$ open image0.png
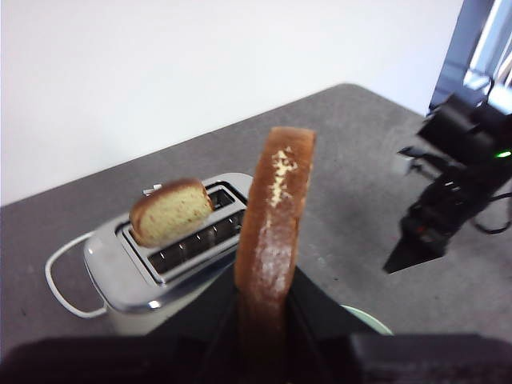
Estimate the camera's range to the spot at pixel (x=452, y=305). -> around 0.595 m
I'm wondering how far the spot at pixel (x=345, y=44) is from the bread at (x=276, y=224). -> around 1.117 m
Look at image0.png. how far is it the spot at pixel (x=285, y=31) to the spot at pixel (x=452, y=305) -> around 0.726 m
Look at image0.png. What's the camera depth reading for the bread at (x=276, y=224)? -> around 0.098 m
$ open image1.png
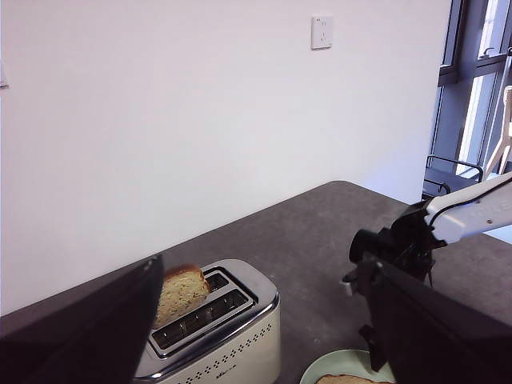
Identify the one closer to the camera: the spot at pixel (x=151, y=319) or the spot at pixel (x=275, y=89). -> the spot at pixel (x=151, y=319)
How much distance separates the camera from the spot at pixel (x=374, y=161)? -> around 1.421 m
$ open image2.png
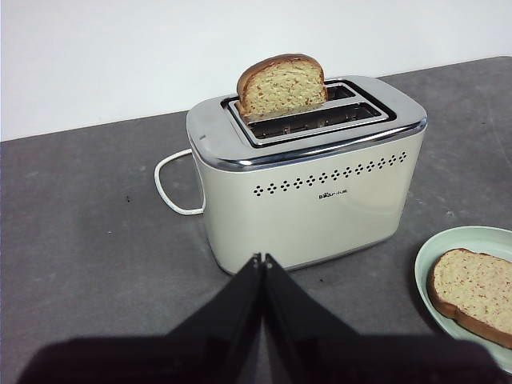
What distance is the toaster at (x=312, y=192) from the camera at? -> around 0.363 m
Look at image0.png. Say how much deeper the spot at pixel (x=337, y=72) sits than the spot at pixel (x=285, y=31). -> around 0.208 m
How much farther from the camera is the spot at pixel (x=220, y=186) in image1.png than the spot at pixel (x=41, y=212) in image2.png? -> 0.470 m
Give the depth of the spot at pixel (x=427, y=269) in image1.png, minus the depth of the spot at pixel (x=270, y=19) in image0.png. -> -0.302 m
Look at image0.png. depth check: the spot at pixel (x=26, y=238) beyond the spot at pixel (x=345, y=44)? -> no
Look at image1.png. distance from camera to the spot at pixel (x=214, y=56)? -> around 0.880 m
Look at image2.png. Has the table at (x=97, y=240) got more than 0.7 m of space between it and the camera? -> no
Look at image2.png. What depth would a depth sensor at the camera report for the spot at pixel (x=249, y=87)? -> around 0.392 m
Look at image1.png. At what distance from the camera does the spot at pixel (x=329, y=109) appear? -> around 1.178 m
